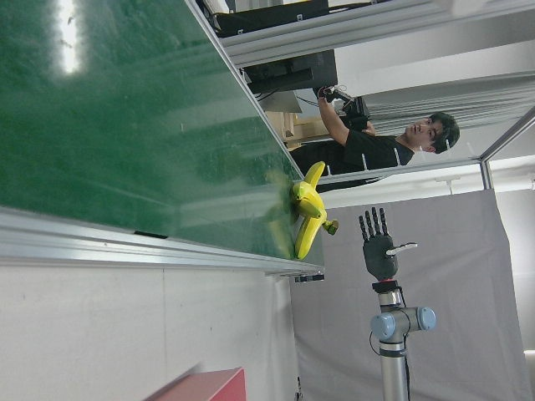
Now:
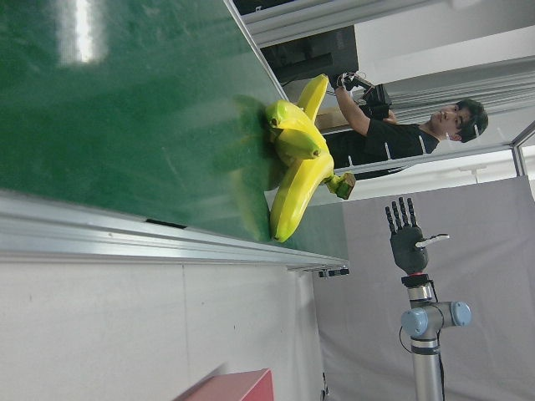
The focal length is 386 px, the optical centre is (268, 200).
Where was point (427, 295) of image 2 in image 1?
[396, 300]
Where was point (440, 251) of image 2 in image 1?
[412, 258]
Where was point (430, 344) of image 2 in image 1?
[397, 347]
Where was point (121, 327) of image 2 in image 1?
[104, 325]
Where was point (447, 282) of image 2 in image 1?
[417, 289]
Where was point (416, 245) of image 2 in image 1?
[387, 252]
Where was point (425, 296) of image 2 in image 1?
[394, 301]
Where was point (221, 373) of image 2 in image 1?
[196, 371]
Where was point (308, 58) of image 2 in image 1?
[290, 72]
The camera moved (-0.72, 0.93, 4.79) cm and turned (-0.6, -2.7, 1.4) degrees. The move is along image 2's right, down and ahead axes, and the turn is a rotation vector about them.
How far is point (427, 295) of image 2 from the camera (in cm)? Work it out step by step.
In image 1: (396, 300)
Lens distortion: small
With the camera's turn undone = (396, 300) rotated by (0.6, 2.7, -1.4) degrees = (419, 294)
Shift in x = 419 - 427 = -8 px, too small to triangulate
Depth by eye ~ 124.8 cm
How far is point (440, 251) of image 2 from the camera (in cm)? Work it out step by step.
In image 1: (412, 258)
Lens distortion: small
With the camera's turn undone = (412, 258) rotated by (0.6, 2.7, -1.4) degrees = (434, 251)
Shift in x = 434 - 440 = -6 px, too small to triangulate
Depth by eye ~ 162.1 cm
